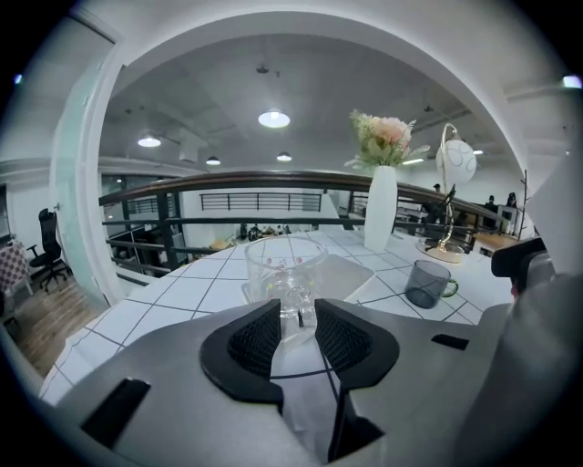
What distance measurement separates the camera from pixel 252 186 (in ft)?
2.017

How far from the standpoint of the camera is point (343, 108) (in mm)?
2606

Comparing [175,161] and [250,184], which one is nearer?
[250,184]

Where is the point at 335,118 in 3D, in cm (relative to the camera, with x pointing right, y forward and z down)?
(107.4, 298.9, -306.8)

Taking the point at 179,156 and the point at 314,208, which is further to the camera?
the point at 314,208

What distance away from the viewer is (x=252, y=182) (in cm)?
59.8

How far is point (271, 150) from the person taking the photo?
430.4 cm

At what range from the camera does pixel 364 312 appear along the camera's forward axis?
0.069 m

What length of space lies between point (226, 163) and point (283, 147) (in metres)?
2.241

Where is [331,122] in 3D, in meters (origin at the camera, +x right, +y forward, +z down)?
(0.999, 3.204, -3.088)

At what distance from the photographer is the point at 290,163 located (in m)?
4.770

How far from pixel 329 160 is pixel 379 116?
7.455 ft

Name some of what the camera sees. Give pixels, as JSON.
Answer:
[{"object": "cup", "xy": [284, 264]}]

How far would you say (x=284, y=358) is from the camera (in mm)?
91

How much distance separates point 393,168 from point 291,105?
12.093 feet

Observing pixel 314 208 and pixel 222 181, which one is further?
pixel 314 208

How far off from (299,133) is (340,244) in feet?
15.097

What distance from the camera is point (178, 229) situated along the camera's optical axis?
4.381m
